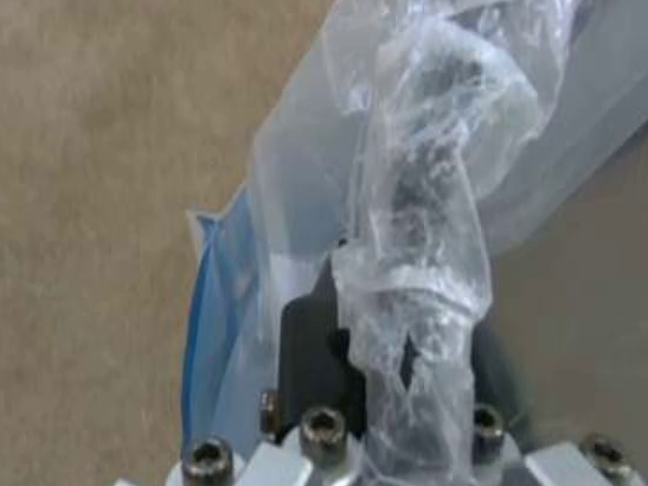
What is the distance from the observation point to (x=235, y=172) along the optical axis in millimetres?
548

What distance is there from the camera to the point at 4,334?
427 millimetres

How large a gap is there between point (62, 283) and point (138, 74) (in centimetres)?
18.4

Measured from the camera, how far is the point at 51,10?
565 mm

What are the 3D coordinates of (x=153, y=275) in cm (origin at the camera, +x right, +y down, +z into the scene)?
(-14.4, 2.1, 48.2)

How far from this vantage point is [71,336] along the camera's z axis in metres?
0.442

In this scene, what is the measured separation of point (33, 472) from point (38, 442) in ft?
0.054

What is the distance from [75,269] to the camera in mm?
465

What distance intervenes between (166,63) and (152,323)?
216 mm

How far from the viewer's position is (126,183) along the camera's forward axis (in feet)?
1.676

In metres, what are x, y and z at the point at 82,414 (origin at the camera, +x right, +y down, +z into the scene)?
(-0.181, 0.096, 0.420)

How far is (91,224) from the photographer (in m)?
0.485

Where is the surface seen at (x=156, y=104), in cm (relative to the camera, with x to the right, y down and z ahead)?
(-16.0, -9.8, 55.5)

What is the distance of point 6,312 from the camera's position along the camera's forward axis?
435 mm

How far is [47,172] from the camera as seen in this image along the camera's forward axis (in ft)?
1.617
